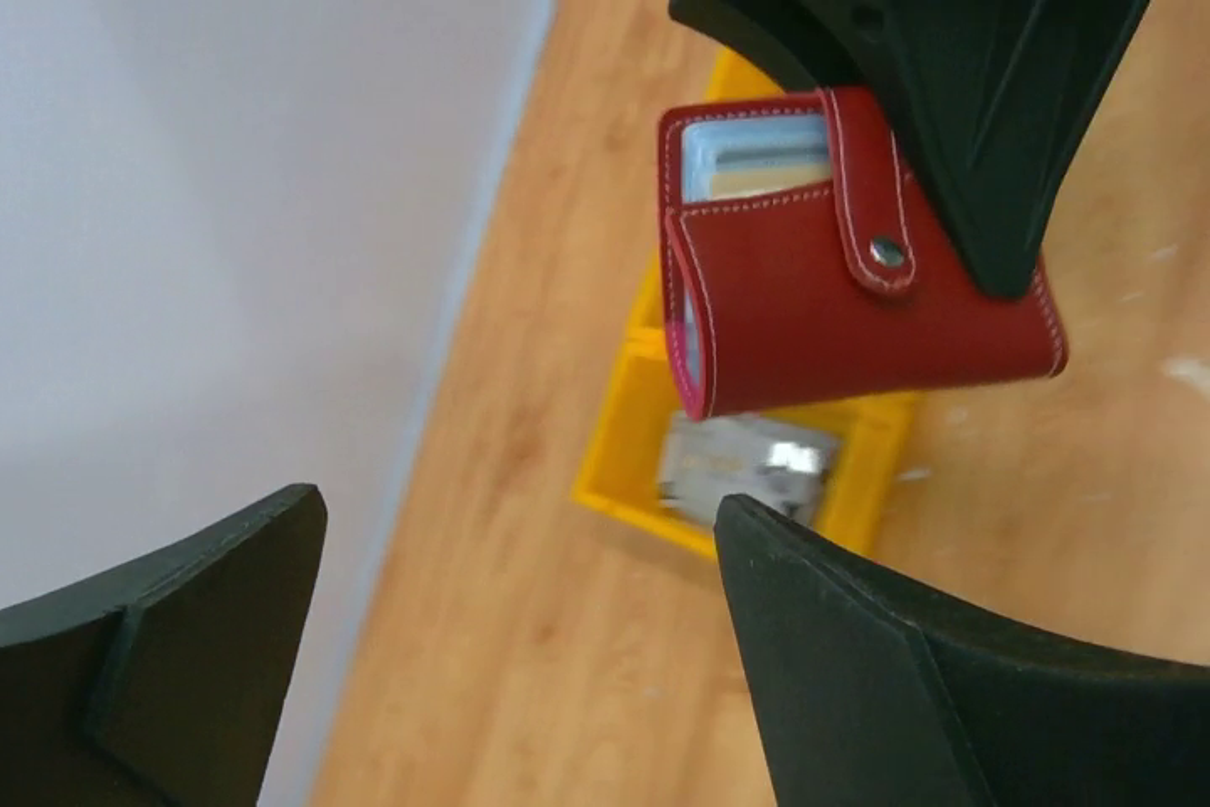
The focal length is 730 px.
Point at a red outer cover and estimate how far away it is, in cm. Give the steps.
Pixel: (825, 327)
Edges: (836, 90), (873, 392)
Apparent size = sqrt((873 - 836)**2 + (392 - 90)**2) = 304 px
Actual size ~ 7.7 cm
Depth = focal length * actual size / apparent size = 730 * 7.7 / 304 = 18.5 cm
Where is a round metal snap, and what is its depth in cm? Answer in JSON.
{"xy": [886, 251], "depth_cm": 17.9}
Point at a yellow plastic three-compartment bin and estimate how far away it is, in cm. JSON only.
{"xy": [871, 421], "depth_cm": 41.3}
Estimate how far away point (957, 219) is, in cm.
18.0
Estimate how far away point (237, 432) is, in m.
0.658
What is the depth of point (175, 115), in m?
0.592
